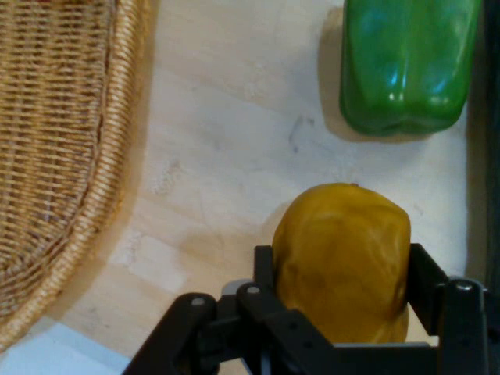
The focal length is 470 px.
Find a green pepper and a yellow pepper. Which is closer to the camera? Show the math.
Green pepper: at (405, 62), depth ~ 20.5 cm
Yellow pepper: at (344, 262), depth ~ 16.2 cm
Compare the depths: 16.2 < 20.5
Closer: yellow pepper
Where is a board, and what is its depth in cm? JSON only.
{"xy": [227, 156], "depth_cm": 27.1}
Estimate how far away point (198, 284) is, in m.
0.264
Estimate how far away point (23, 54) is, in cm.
29.8
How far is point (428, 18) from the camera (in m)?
0.204
